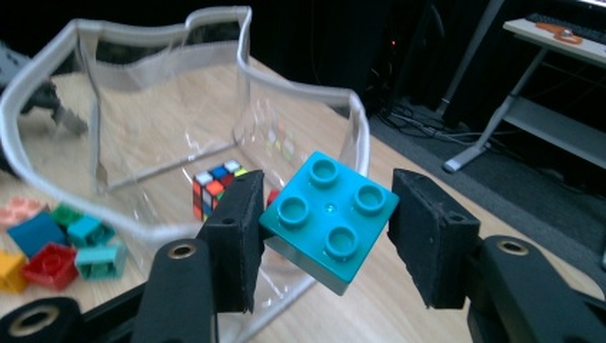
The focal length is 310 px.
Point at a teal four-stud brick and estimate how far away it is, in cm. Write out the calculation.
Location: (329, 217)
Edge pixels: (295, 265), (356, 173)
Size in the image = √((356 − 295)² + (265 − 173)²) = 110 px
Physical size ≈ 3.2 cm
Distance from the camera = focal length × physical size / size in the image = 310 × 3.2 / 110 = 9.0 cm
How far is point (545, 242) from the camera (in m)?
1.39
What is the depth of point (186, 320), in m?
0.05
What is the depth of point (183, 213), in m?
0.37
